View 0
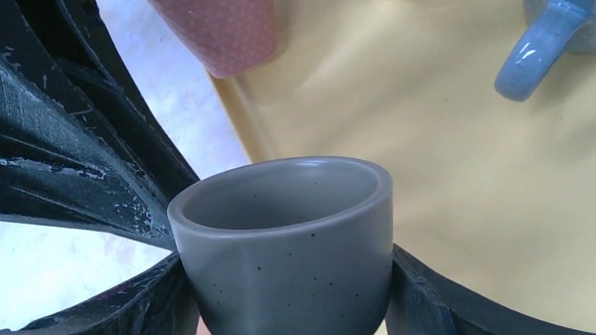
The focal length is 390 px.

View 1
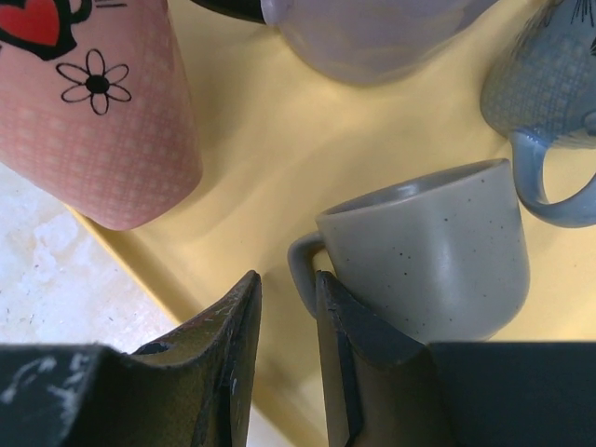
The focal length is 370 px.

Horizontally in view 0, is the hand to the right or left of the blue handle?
left

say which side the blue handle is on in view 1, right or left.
right

